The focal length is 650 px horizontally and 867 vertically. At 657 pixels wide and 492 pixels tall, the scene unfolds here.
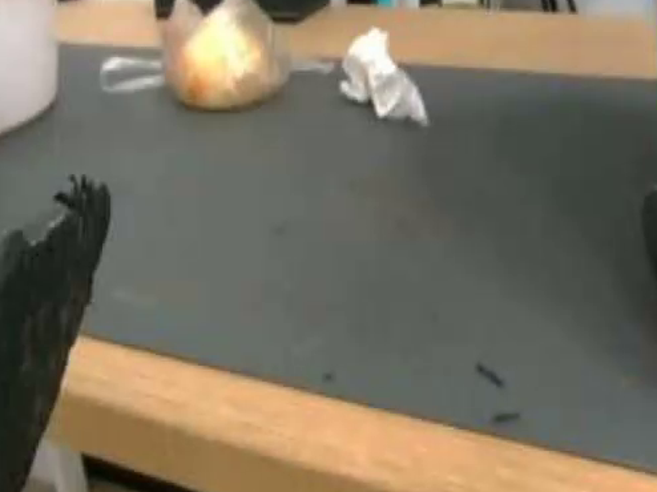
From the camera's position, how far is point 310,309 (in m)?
0.295

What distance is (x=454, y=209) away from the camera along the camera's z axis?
0.369 meters

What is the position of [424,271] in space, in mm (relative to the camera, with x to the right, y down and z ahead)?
(48, 9, 319)

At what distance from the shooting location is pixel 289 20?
0.801 m

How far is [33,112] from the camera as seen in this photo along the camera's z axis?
504 mm

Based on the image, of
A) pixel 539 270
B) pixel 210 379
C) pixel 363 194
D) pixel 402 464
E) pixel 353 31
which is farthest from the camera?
pixel 353 31

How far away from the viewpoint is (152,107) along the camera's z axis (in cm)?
51.9

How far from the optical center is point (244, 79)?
50.0cm

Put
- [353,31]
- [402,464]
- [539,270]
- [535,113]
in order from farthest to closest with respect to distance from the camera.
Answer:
1. [353,31]
2. [535,113]
3. [539,270]
4. [402,464]

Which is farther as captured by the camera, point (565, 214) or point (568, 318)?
point (565, 214)

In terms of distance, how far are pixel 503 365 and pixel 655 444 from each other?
58 mm

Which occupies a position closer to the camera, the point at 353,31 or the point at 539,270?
the point at 539,270

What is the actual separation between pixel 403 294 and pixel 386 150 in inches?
5.89

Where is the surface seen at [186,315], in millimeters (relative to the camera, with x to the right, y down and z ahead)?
(-64, 23, 295)

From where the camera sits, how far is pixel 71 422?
266 mm

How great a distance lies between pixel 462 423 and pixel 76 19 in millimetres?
774

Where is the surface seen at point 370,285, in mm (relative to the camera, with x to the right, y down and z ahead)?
(20, 14, 310)

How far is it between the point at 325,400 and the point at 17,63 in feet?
1.173

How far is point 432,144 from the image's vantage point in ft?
1.456

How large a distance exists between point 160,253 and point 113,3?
69.3 cm

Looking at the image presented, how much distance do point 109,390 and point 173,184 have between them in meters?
0.161

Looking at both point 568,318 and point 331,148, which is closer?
point 568,318

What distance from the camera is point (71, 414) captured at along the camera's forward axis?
265mm
